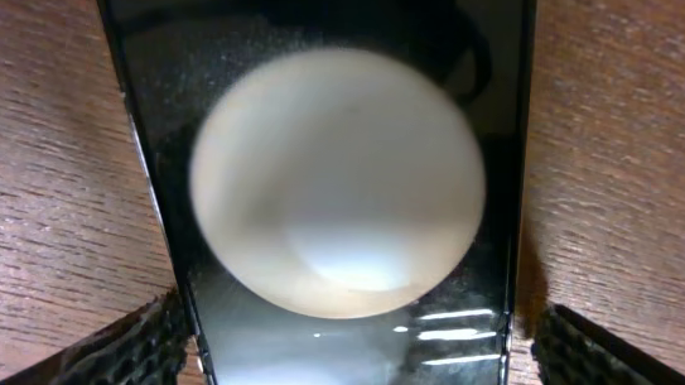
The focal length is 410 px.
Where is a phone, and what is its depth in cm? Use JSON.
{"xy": [210, 11], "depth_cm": 7.1}
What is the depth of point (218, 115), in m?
0.08
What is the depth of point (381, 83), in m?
0.07
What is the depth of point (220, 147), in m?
0.08
